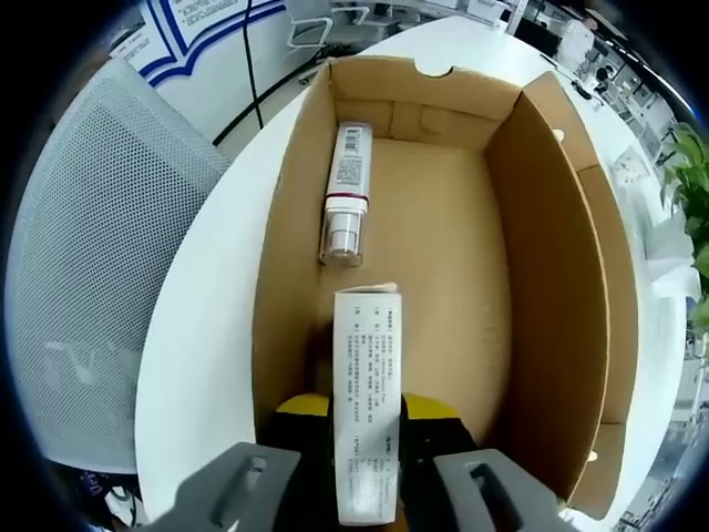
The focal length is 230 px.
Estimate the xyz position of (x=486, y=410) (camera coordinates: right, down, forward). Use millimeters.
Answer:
(89, 92, 139)

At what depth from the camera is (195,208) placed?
0.618ft

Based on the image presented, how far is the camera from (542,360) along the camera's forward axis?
115 millimetres

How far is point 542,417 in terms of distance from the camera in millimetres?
100

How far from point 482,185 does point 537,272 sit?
9.3 centimetres

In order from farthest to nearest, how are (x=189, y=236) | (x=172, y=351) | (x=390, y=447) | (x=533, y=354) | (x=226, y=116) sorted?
(x=226, y=116)
(x=189, y=236)
(x=172, y=351)
(x=533, y=354)
(x=390, y=447)

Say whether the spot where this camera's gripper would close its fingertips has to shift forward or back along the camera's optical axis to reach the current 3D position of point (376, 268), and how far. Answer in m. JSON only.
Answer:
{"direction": "forward", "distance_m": 0.030}

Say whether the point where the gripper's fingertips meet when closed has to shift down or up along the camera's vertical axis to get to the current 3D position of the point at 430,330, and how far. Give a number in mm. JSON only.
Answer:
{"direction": "up", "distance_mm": 25}

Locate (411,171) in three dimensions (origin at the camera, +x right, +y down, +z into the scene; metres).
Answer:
(0.037, -0.095, 0.176)

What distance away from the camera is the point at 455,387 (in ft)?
0.468

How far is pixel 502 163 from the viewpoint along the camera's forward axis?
0.157 metres

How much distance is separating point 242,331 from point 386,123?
203 mm

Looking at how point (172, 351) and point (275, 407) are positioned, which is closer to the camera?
point (275, 407)

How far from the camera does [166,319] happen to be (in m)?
0.152

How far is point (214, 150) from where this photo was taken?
17.3 cm

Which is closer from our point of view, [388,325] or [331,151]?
[388,325]

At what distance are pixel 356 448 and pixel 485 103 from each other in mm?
237

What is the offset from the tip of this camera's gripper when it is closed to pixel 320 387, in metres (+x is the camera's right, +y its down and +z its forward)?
(-0.041, 0.010, 0.012)

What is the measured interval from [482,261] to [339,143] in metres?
0.140

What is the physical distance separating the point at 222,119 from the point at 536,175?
180.1cm

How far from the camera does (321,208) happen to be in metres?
0.147

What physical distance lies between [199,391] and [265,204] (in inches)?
6.52

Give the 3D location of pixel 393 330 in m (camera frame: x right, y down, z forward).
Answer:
(0.011, 0.019, 0.094)

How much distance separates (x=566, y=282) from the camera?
0.101 meters

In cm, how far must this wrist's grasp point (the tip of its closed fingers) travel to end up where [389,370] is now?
4.4

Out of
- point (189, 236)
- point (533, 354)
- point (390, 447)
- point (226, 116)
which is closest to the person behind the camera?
point (390, 447)
